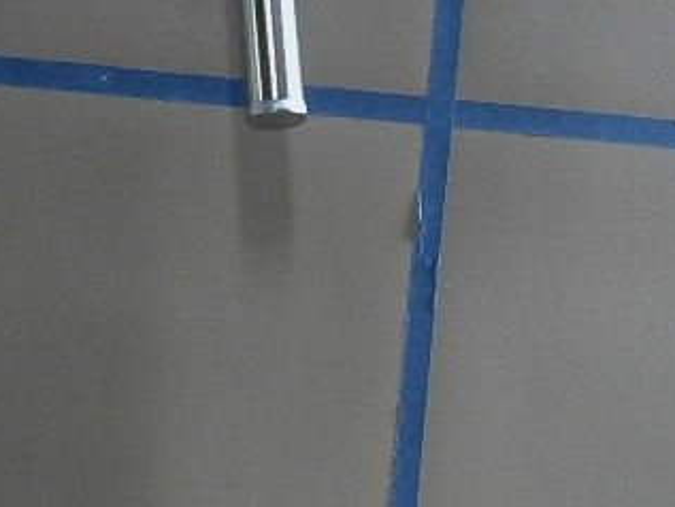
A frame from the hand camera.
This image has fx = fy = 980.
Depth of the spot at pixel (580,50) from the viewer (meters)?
Approximately 0.357 m.
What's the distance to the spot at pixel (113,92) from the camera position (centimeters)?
Approximately 34.7 cm.
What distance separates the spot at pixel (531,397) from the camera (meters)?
Approximately 0.350 m.
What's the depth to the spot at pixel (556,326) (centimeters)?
Approximately 35.2 cm.
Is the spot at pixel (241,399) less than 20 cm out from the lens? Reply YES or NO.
NO.
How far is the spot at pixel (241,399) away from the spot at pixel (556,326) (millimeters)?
Approximately 115 mm.
